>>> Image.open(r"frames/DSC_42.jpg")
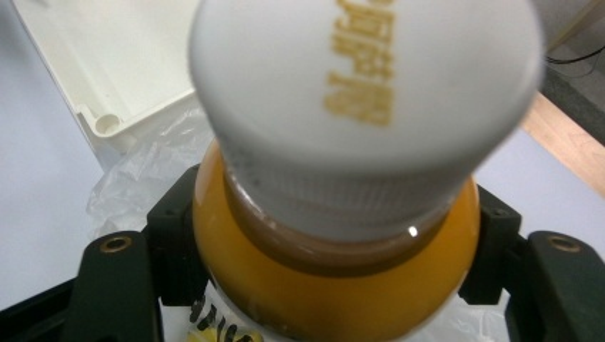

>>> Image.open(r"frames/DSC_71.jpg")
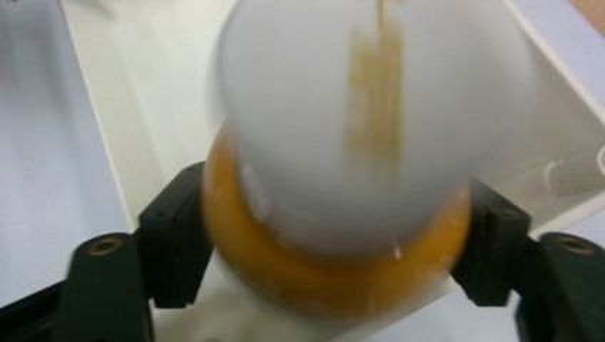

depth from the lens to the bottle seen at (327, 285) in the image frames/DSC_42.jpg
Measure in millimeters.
62

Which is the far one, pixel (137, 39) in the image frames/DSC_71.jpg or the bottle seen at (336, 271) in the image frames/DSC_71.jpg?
pixel (137, 39) in the image frames/DSC_71.jpg

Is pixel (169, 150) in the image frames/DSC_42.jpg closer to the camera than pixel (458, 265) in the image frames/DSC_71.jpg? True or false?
false

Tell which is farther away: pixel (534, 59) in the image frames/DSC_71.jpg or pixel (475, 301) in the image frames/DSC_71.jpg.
pixel (534, 59) in the image frames/DSC_71.jpg

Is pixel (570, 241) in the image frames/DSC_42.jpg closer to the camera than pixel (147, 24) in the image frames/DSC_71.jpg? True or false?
true

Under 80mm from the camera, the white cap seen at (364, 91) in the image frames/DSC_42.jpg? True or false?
true

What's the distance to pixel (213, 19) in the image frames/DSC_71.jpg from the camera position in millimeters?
243

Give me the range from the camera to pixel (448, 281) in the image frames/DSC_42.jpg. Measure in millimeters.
67

